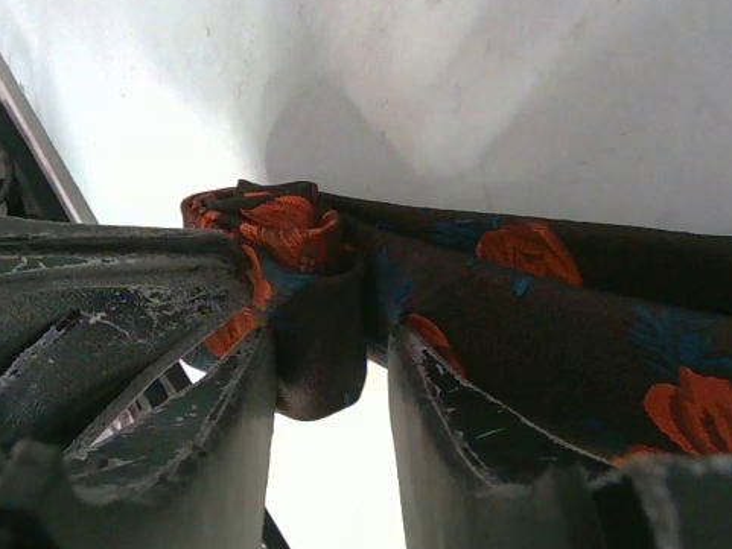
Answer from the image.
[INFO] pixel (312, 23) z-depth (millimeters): 148
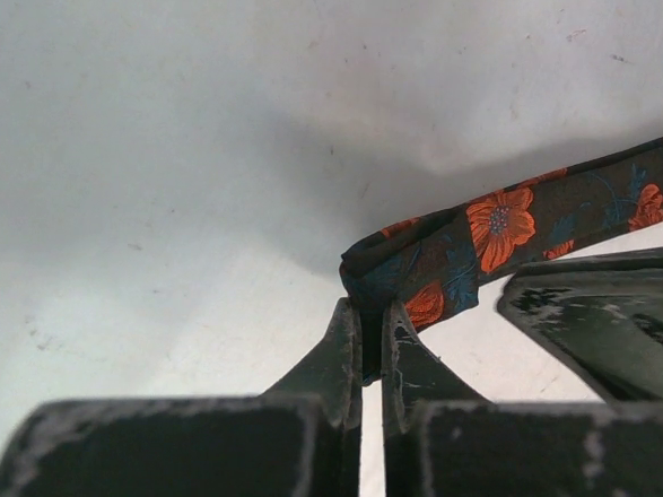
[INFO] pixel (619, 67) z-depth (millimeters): 209
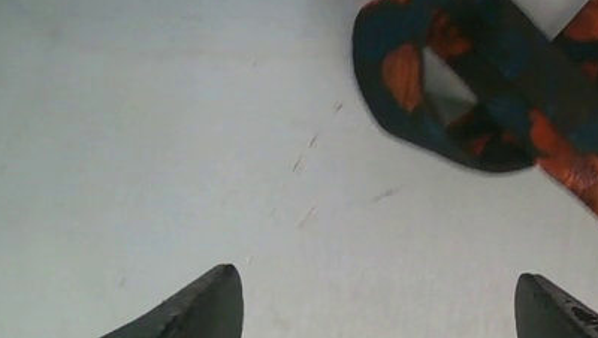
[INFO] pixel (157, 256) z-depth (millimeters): 251
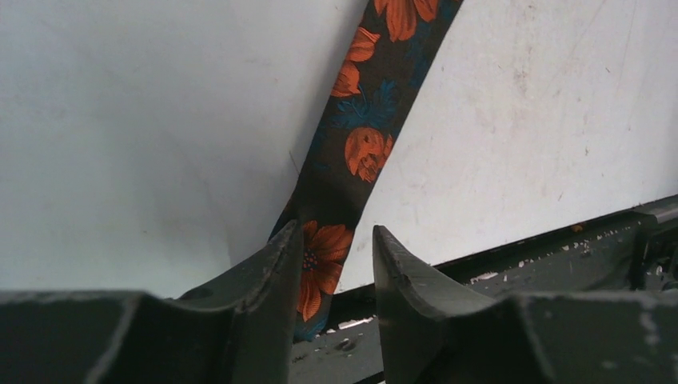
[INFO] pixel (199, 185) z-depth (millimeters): 132
